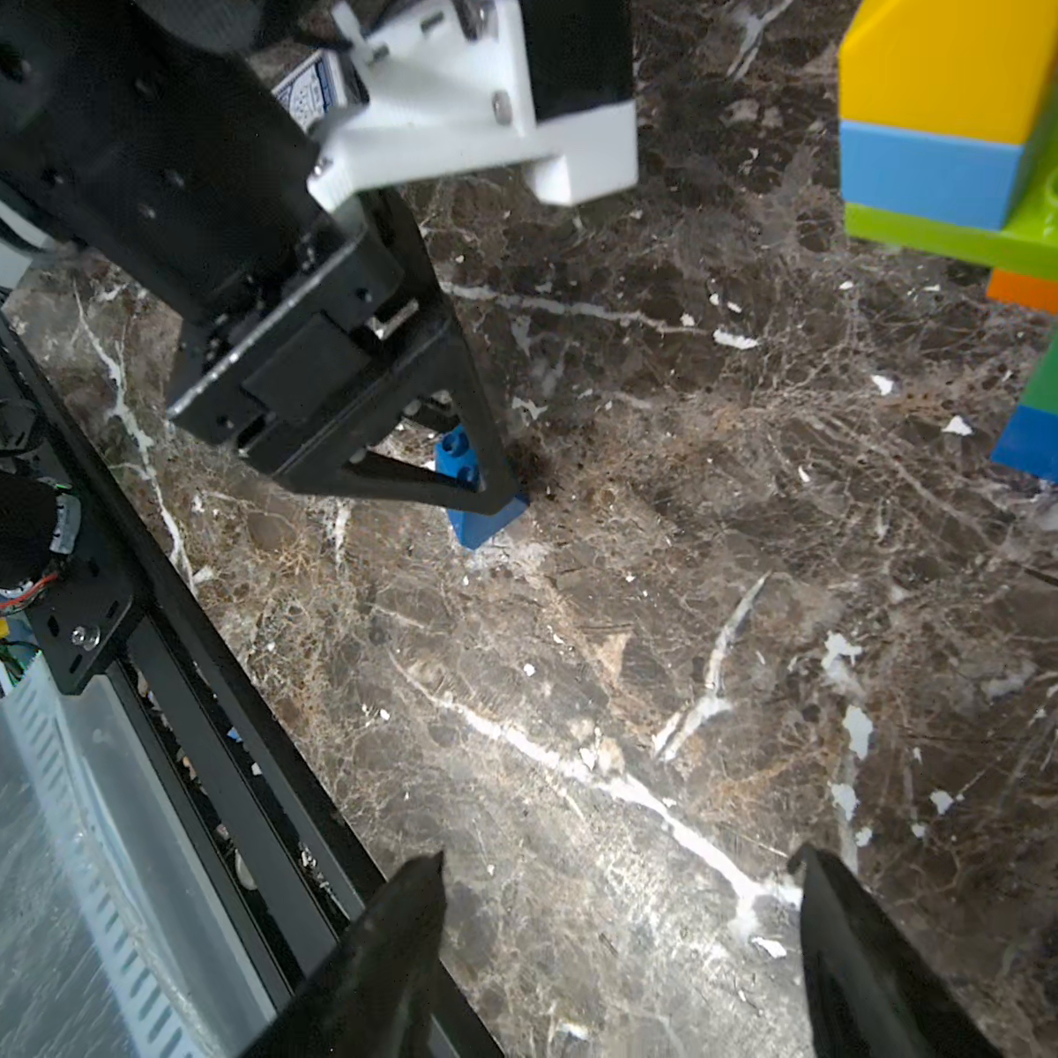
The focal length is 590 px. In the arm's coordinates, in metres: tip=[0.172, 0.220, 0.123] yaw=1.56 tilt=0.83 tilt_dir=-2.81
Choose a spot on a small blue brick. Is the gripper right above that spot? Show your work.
Small blue brick: at (1050, 446)
Going straight down, the gripper lands at: (733, 810)
Error right in the image: about 0.100 m
Error up in the image: about 0.096 m
Image right, in the arm's axes = (cos(yaw), sin(yaw)) = (cos(1.56), sin(1.56)) = (0.011, 1.000)
Image up, in the arm's axes = (-sin(yaw), cos(yaw)) = (-1.000, 0.011)
Move = error right * image right + error up * image up = 0.100 * (0.011, 1.000) + 0.096 * (-1.000, 0.011) = (-0.095, 0.101) m
Goal = tip + move = (0.172, 0.220) + (-0.095, 0.101) = (0.077, 0.321) m
Length of the move = sqrt((-0.095)^2 + 0.101^2) = 0.139 m
Lined up (within 0.02 m)? 0.139 >= 0.02, so no
